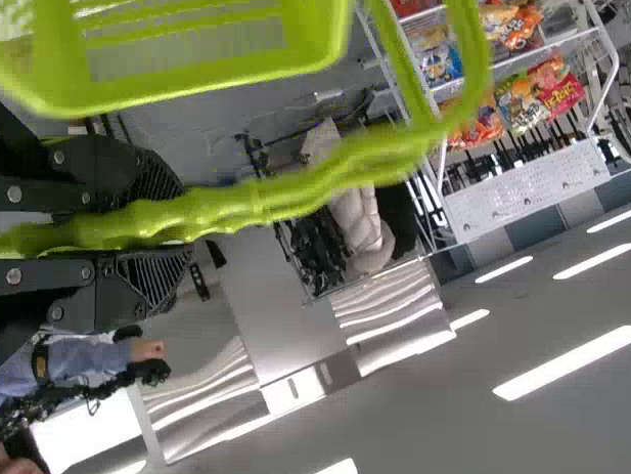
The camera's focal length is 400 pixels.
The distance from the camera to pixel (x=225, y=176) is 4.166 m.
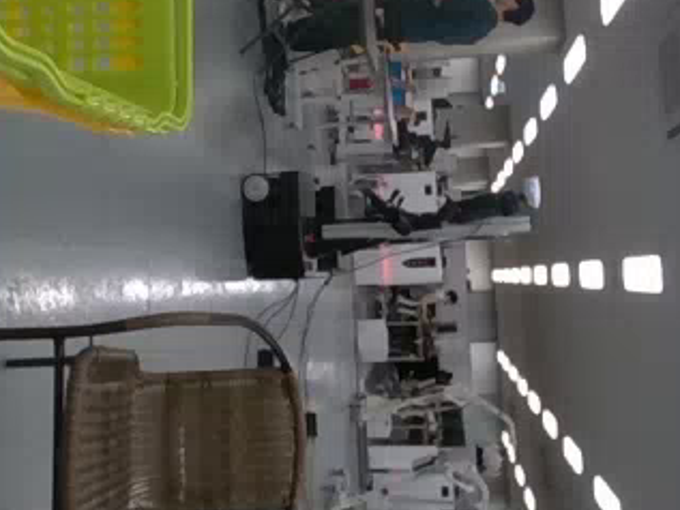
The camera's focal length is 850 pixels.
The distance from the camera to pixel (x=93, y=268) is 2.597 m.
